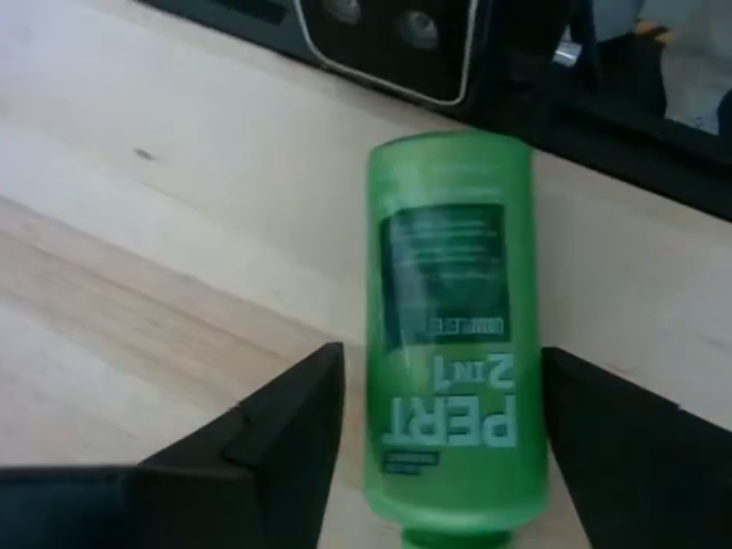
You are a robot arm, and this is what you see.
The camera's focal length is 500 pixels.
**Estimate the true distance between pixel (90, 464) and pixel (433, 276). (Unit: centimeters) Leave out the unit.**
9.7

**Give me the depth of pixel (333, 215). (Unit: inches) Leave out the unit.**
5.0

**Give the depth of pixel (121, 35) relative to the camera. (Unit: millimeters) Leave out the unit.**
150

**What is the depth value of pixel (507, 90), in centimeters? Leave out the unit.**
12.0

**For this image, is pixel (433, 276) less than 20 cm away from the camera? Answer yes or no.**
yes

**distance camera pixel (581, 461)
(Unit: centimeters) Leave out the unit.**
8.4

